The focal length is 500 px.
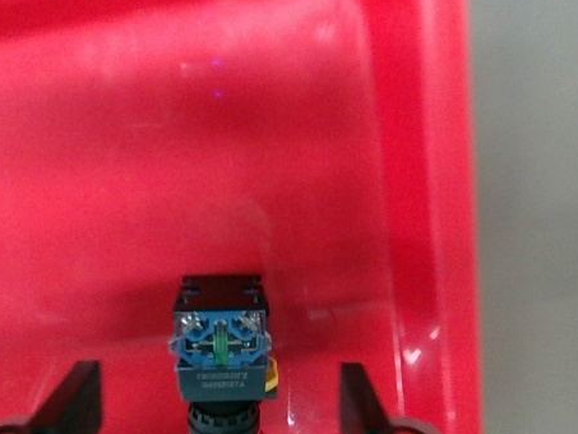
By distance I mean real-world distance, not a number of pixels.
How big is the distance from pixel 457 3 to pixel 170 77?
0.323ft

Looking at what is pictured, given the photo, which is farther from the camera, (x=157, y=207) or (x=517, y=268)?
(x=517, y=268)

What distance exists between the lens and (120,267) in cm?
19.7

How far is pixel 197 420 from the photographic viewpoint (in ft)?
0.62

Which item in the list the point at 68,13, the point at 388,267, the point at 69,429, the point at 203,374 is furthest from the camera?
the point at 388,267

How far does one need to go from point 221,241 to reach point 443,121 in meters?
0.09

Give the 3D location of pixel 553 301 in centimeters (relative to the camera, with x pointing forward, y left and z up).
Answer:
(22.8, -11.6, -3.7)

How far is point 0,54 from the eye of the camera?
0.16 m

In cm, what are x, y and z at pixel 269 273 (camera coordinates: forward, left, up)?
(20.5, 0.8, -2.3)

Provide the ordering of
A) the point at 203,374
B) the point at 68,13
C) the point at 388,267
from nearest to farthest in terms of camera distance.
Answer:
the point at 68,13 → the point at 203,374 → the point at 388,267

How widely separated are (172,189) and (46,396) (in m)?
0.11

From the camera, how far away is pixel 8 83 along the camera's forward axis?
168 millimetres

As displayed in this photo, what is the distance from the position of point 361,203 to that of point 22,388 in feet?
0.55

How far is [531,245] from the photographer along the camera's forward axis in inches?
8.55

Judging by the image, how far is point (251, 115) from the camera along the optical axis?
0.599 ft

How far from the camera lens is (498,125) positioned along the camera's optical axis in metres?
0.20

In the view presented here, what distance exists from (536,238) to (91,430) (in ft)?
0.61

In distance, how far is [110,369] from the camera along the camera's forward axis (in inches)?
8.35

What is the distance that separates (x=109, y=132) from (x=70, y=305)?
0.248ft

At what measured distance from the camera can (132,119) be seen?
0.18 meters

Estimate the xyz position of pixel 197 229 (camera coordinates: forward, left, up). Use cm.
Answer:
(19.5, 3.7, -0.5)

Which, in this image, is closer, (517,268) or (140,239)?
(140,239)
